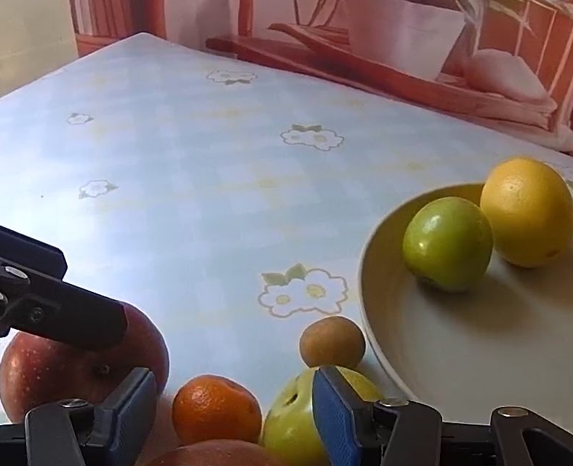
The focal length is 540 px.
the depth at the point at x=475, y=72? No need to be exact. 53 centimeters
what is distance of the point at x=180, y=39 to the camera
No need to be exact. 69 centimeters
Is the point at x=324, y=10 further away from the camera than the point at x=66, y=374? yes
Could you work out the distance between the point at x=475, y=72 and the point at x=364, y=39? No need to be exact. 13 centimeters
Which is nearer in depth, the point at x=290, y=110 or the point at x=364, y=39? the point at x=290, y=110
Tell me the distance from the viewpoint to the point at x=462, y=324. No need to be exact. 26 centimeters
